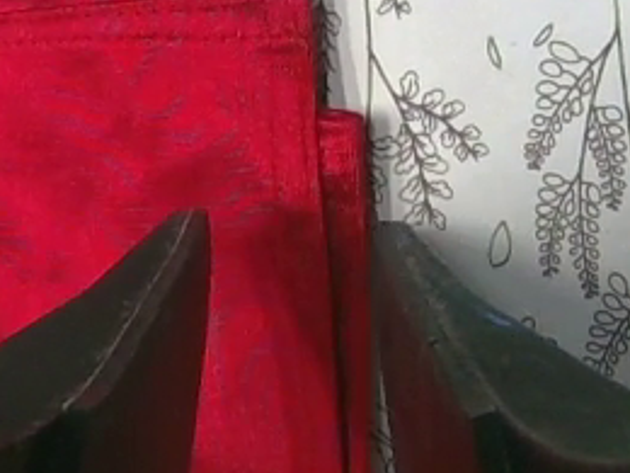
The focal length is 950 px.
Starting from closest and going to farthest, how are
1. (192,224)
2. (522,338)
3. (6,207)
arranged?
(522,338)
(192,224)
(6,207)

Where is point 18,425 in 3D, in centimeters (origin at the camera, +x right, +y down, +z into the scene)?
(-2.2, 1.4, 7.2)

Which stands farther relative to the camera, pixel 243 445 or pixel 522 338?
pixel 243 445

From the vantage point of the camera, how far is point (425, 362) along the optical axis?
3.51 inches

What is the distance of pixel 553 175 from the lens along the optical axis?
0.462 feet

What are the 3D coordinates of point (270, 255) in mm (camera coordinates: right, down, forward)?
(-8, 3, 164)

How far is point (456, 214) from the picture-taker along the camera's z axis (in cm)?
14.9

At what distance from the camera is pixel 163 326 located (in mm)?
98

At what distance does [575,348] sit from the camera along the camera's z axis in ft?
0.467

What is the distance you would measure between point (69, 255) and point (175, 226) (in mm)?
61

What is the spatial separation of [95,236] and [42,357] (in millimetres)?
97

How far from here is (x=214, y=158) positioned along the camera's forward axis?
0.168m

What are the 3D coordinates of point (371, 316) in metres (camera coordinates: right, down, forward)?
(0.006, 0.008, 0.102)

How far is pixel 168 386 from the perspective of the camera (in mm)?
83

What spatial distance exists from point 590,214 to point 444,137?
0.083 ft

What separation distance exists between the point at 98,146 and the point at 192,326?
0.299ft

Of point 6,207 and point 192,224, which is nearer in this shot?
point 192,224

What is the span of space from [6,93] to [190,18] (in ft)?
0.161

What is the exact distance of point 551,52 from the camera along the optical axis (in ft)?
0.455

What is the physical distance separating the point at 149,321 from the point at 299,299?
64mm

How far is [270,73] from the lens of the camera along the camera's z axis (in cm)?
16.0

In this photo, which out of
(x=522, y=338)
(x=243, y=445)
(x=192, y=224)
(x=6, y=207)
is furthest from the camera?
(x=6, y=207)
